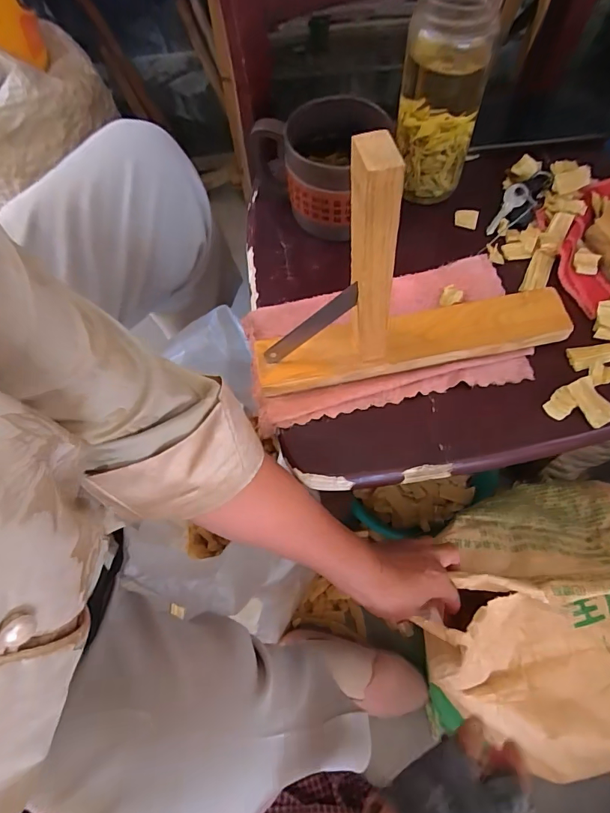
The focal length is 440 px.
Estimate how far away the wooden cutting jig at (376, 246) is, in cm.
30.2
